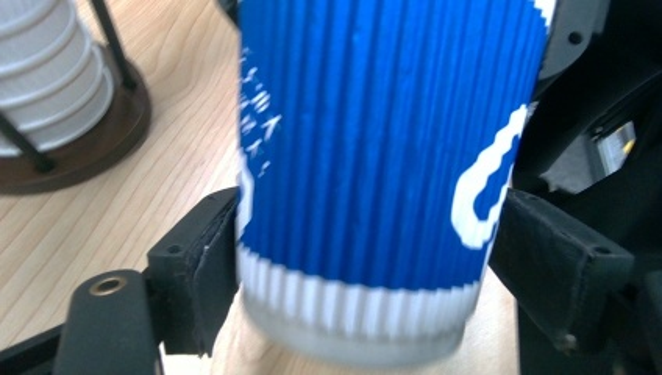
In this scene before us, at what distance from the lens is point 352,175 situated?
5.5cm

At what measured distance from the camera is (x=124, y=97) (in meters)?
0.193

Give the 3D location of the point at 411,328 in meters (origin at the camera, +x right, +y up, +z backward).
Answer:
(0.016, -0.029, -0.068)

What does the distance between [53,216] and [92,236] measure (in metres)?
0.022

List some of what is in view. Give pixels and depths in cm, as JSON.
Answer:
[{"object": "ribbed paper cup", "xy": [375, 157], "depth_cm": 5.5}]

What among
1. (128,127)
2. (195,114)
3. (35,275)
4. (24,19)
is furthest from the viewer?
(195,114)

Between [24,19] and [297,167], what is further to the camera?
[24,19]

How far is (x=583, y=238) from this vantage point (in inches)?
2.59

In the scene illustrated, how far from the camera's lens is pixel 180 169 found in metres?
0.189

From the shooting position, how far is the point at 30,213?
162mm

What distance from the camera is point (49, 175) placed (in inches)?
6.40

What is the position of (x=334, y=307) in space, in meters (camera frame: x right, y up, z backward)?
(0.001, -0.024, -0.068)

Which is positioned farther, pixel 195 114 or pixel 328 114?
pixel 195 114

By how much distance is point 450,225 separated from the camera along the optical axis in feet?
0.205

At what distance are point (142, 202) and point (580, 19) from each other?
19.0cm

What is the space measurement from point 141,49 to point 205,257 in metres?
0.221

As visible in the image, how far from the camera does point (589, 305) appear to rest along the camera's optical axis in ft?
0.202

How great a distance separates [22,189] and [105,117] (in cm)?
5.1
